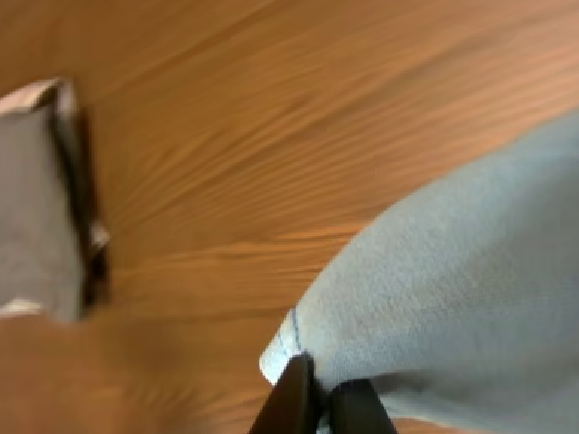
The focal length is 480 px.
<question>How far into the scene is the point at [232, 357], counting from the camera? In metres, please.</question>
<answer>About 0.548 metres</answer>
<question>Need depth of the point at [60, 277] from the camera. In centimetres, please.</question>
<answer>About 61.0 centimetres</answer>
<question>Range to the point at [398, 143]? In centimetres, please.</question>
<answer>About 39.3 centimetres</answer>
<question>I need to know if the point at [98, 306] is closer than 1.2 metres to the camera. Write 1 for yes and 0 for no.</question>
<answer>1</answer>
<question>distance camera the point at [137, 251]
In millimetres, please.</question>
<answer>About 613 millimetres</answer>
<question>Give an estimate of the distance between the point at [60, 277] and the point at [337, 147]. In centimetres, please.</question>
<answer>About 39.4 centimetres</answer>
